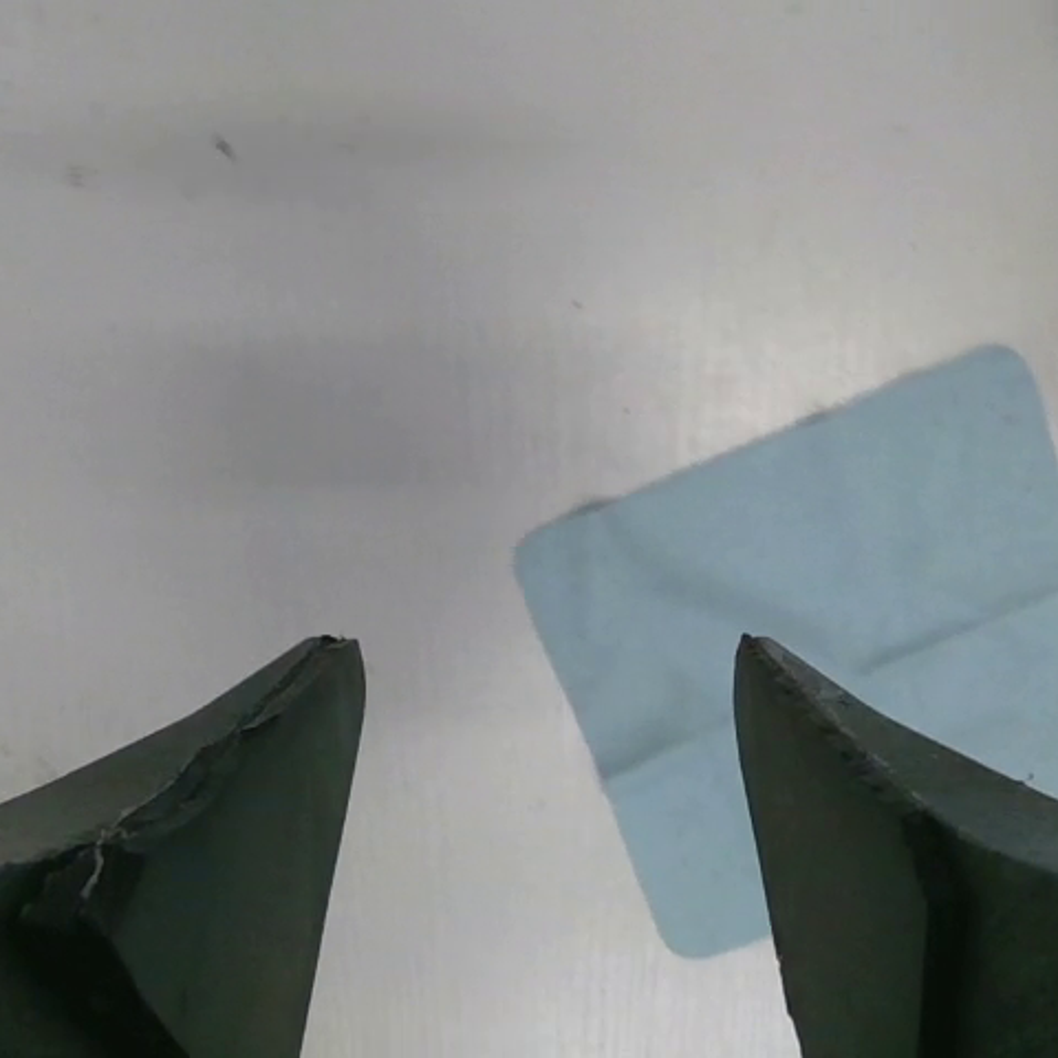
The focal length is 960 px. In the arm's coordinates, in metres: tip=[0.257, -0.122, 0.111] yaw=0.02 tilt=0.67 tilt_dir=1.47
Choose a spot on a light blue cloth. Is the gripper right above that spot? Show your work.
Light blue cloth: pixel (869, 538)
Where the gripper would land: (537, 539)
Gap right in the picture ≈ 0.085 m
Gap up in the picture ≈ -0.001 m
Picture right, in the arm's axes = (cos(yaw), sin(yaw)) = (cos(0.02), sin(0.02)) = (1.000, 0.020)
Picture up, in the arm's axes = (-sin(yaw), cos(yaw)) = (-0.020, 1.000)
Move = gap right · picture right + gap up · picture up = 0.085 · (1.000, 0.020) + (-0.001) · (-0.020, 1.000) = (0.085, 0.001) m
New position = tip + move = (0.257, -0.122) + (0.085, 0.001) = (0.342, -0.121) m
Length of the move = √(0.085² + 0.001²) = 0.085 m
Lined up (within 0.02 m)? 0.085 ≥ 0.02, so no
